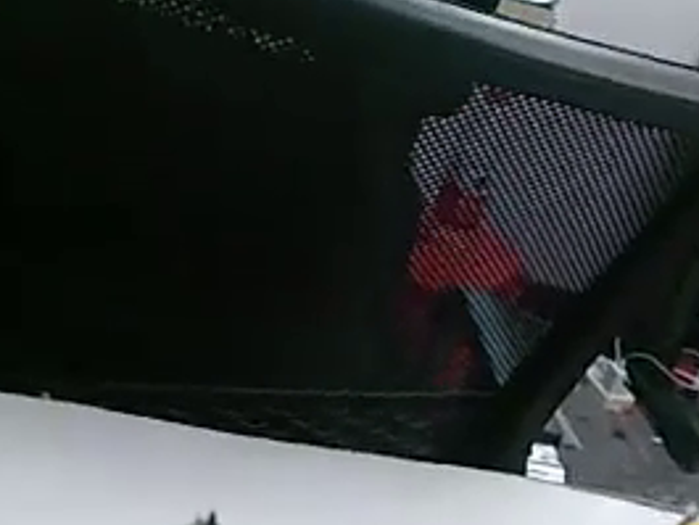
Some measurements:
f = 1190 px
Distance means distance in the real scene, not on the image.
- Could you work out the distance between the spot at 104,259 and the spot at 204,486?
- About 24.7 centimeters, straight-line.
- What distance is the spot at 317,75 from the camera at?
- The spot at 317,75 sits about 61.8 centimeters away.
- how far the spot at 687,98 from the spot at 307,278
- The distance is about 22.6 centimeters.
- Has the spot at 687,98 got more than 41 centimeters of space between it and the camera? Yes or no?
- yes
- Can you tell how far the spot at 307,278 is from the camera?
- Maybe 68.1 centimeters.
